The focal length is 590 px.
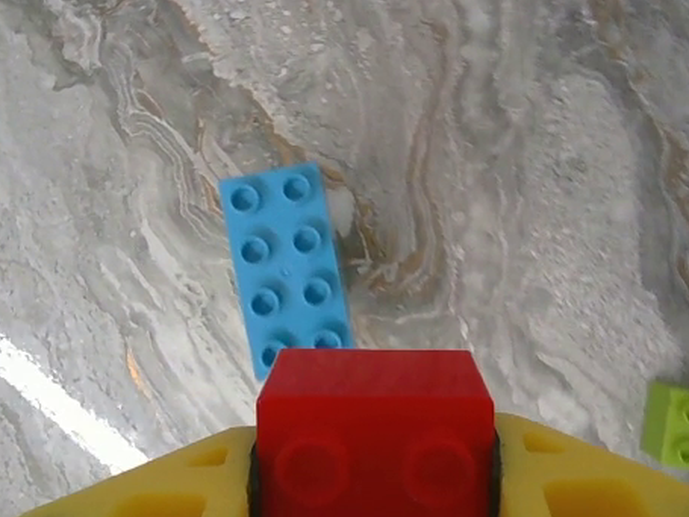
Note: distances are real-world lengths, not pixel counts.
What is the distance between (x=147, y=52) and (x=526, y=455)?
0.245m

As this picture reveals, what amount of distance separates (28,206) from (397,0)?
0.615 ft

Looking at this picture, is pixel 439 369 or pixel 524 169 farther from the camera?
pixel 524 169

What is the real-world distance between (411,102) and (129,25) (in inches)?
5.13

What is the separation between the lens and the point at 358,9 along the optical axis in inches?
10.19

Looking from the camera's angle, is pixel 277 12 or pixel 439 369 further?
pixel 277 12

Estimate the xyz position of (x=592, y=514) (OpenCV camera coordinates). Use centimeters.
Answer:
(3.0, 3.1, 7.2)

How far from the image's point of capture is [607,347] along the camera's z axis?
0.259 m

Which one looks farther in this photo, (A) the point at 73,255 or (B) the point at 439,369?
(A) the point at 73,255

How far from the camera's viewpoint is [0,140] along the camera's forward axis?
0.262 metres

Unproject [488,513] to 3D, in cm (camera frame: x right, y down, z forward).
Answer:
(1.8, 3.2, 7.5)

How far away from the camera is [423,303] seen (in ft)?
0.853

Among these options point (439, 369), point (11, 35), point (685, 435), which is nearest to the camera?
point (439, 369)

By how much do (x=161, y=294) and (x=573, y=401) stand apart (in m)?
0.187

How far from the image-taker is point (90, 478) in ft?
0.865

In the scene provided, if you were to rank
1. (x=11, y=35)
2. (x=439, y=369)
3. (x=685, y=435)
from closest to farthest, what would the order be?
1. (x=439, y=369)
2. (x=685, y=435)
3. (x=11, y=35)

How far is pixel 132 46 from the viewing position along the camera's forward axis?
10.26 inches

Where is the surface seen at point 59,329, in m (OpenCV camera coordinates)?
(-0.124, 0.031, 0.263)

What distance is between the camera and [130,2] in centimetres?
26.0

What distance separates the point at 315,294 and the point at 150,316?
11.0 centimetres

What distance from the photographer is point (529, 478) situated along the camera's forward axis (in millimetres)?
71

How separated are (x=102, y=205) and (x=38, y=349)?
68 mm

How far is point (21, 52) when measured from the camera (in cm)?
26.2
